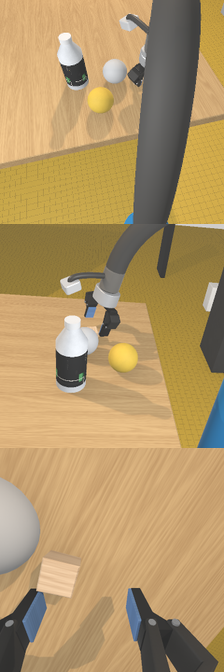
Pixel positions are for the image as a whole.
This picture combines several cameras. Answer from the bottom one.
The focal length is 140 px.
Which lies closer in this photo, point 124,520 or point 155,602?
point 124,520

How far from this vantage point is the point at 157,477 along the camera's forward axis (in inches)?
5.12

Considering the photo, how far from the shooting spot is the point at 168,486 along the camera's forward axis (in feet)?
0.440

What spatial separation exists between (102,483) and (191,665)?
14.1 cm

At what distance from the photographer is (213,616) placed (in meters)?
0.188

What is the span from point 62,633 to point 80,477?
0.533ft

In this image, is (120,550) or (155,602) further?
(155,602)

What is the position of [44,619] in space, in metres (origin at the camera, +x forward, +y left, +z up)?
(0.148, 0.074, -0.065)

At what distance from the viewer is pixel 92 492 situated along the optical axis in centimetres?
12.3

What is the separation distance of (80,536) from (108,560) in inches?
1.44

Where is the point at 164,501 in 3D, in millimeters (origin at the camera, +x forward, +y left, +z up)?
(137, -48, 55)

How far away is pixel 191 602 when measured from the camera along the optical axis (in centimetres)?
17.6

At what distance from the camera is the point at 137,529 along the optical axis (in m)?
0.140

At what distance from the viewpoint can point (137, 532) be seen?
0.461 ft

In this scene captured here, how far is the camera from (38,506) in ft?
0.387

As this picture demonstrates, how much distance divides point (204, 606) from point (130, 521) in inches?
5.43

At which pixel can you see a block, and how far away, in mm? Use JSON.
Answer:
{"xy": [58, 574], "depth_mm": 108}
